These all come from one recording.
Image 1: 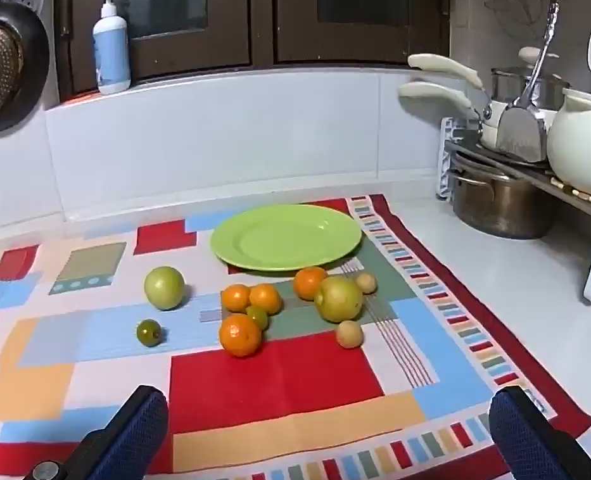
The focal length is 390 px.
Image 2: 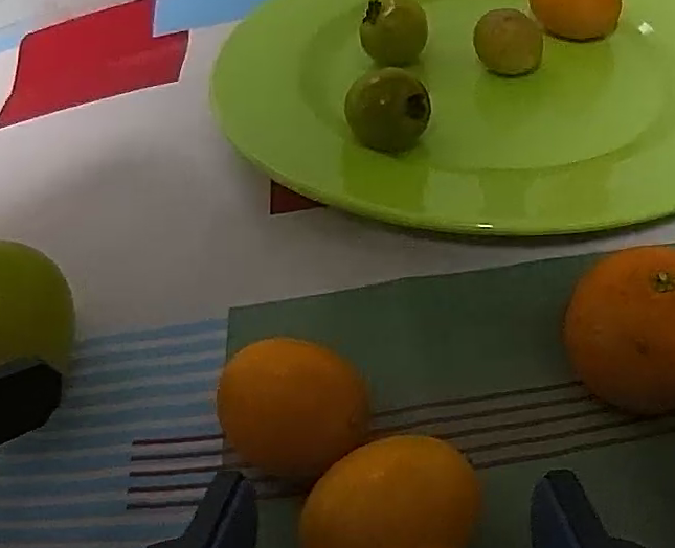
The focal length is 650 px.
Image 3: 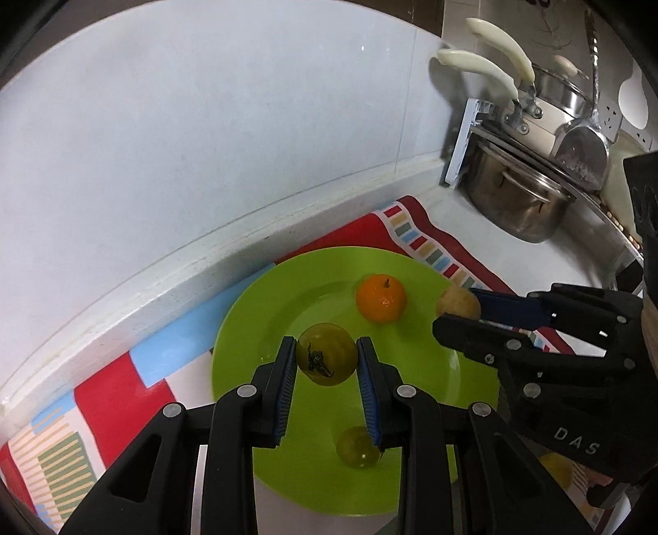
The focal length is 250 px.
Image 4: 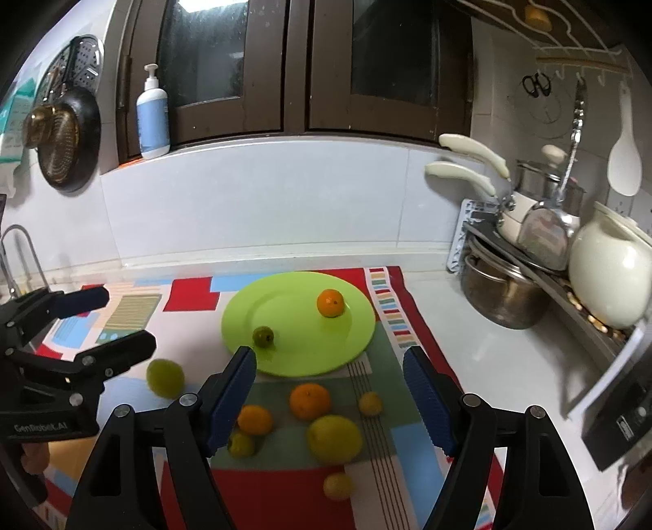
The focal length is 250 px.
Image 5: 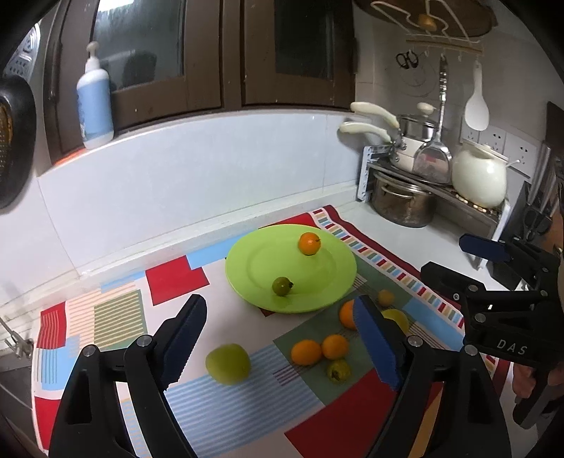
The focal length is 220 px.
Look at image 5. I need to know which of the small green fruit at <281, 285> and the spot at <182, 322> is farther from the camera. the small green fruit at <281, 285>
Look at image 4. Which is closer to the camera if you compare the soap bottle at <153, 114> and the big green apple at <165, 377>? the big green apple
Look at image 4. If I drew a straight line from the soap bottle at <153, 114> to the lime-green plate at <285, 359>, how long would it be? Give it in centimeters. 45.9 cm
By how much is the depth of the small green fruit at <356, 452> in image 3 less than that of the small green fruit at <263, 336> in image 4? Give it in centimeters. 18.4 cm
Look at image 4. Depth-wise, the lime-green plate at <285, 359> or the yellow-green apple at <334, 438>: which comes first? the yellow-green apple
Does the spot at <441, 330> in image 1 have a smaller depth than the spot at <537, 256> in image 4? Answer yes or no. no
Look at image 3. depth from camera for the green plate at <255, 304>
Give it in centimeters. 19.7 cm
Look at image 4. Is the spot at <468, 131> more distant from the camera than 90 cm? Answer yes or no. no
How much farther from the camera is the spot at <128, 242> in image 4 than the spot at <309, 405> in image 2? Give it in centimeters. 25.8 cm
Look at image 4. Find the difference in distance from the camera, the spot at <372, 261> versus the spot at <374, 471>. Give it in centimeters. 29.1 cm
